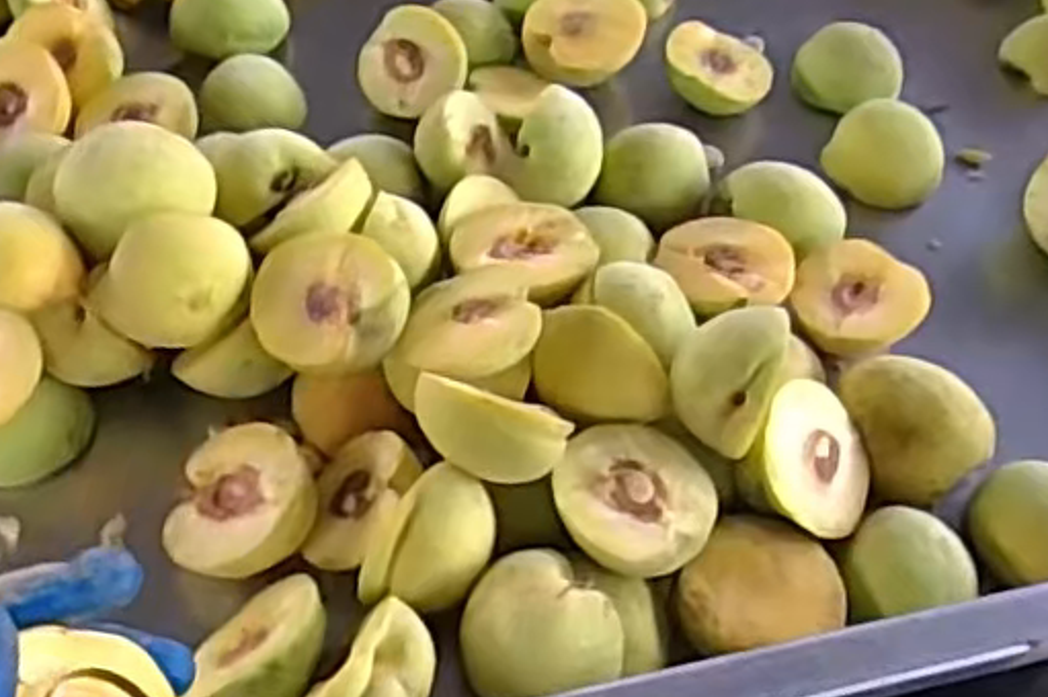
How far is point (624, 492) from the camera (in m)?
0.433
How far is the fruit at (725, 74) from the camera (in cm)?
62.7
